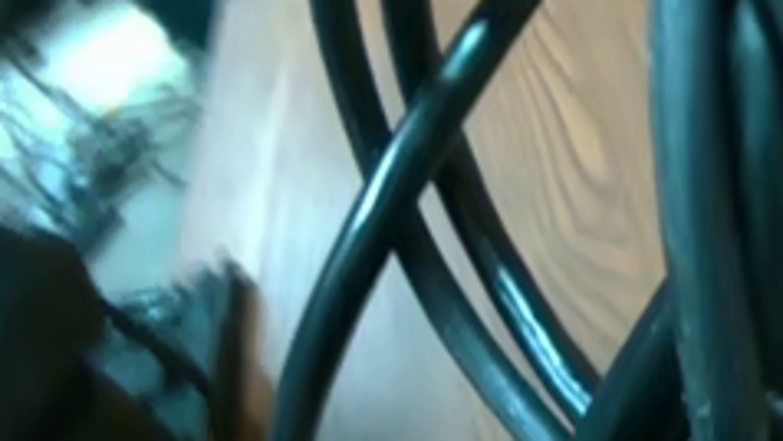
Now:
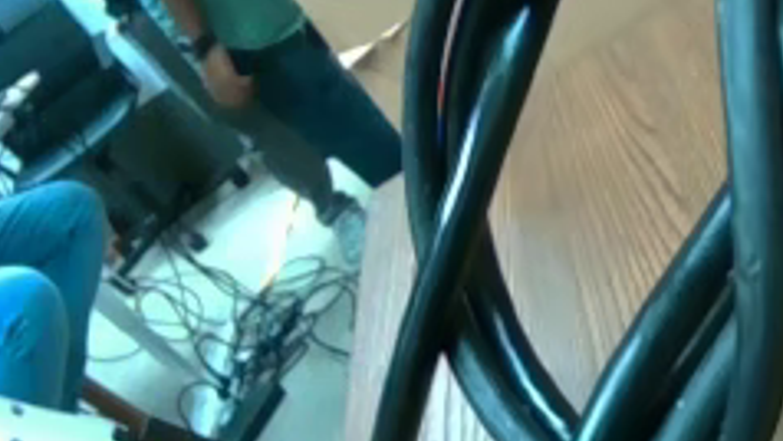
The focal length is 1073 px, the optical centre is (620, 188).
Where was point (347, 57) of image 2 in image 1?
out of view
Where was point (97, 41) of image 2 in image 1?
out of view
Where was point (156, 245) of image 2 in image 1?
out of view
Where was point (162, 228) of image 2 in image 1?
out of view
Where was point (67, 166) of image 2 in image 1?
out of view
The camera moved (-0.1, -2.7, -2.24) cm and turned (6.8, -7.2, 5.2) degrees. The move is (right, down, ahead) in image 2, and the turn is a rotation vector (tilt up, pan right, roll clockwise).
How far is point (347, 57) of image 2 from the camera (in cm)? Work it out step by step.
In image 1: out of view, so can't triangulate
Estimated depth ≈ 91.5 cm
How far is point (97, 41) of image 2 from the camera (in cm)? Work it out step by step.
In image 1: out of view, so can't triangulate
Estimated depth ≈ 352.8 cm
